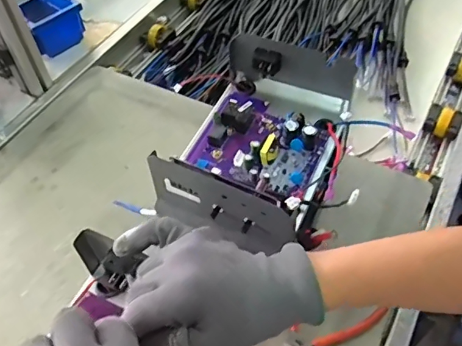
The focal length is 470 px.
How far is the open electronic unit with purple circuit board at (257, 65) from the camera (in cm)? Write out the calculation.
Edge pixels: (309, 48), (230, 237)
True span ≈ 21.6 cm
Apparent span = sqrt((309 - 230)^2 + (237 - 48)^2) = 205 px
Distance = focal length * true span / apparent span = 470 * 21.6 / 205 = 49.5 cm
